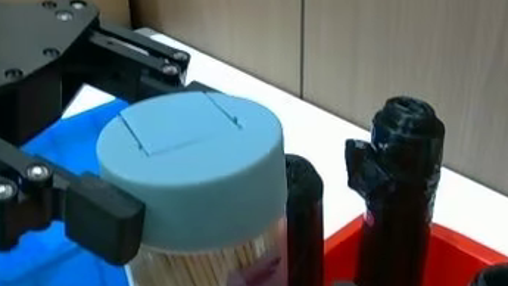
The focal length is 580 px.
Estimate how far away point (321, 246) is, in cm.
27.7
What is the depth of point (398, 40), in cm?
56.6
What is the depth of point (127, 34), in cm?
20.0
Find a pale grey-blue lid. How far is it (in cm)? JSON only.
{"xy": [200, 154], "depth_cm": 14.2}
